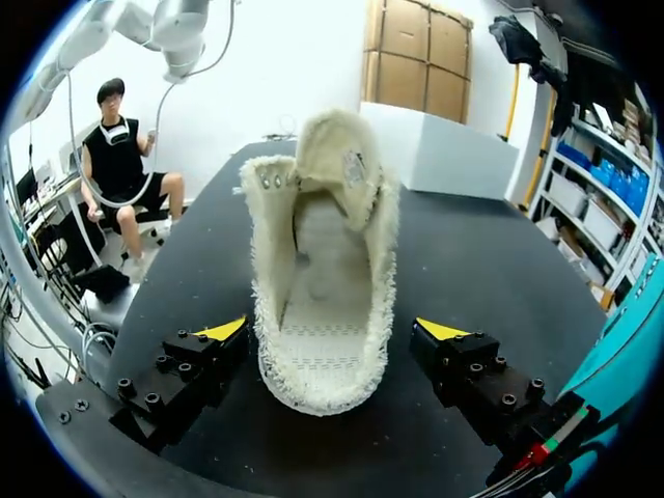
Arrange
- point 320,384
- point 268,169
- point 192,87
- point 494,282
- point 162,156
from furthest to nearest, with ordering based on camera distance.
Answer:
point 162,156 > point 192,87 > point 494,282 > point 268,169 > point 320,384

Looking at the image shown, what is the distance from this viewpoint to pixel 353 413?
10.2 cm

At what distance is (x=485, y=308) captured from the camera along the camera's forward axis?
0.168m

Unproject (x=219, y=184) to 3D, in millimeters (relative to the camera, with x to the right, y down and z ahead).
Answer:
(-201, -110, 344)

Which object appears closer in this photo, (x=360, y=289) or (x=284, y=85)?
(x=360, y=289)

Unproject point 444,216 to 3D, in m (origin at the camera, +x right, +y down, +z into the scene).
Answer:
(0.173, -0.045, 0.304)

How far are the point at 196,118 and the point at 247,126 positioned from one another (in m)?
0.421

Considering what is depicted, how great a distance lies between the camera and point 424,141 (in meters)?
0.311

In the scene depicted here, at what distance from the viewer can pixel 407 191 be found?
1.191 feet

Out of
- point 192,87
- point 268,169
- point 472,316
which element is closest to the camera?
point 268,169

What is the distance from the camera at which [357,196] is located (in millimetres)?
163

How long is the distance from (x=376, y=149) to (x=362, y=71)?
58.11 inches

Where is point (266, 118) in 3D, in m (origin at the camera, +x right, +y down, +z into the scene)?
(-0.451, -0.868, 1.274)

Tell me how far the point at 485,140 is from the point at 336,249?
374mm

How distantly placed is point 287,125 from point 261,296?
1.510 meters

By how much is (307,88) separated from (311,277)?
4.825ft

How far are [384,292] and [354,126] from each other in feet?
0.356

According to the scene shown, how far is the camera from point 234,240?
0.224m

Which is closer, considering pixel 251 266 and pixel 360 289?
pixel 360 289

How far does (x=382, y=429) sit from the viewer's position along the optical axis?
0.094 metres

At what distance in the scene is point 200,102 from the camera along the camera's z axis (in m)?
1.104

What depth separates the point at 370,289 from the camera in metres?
0.169
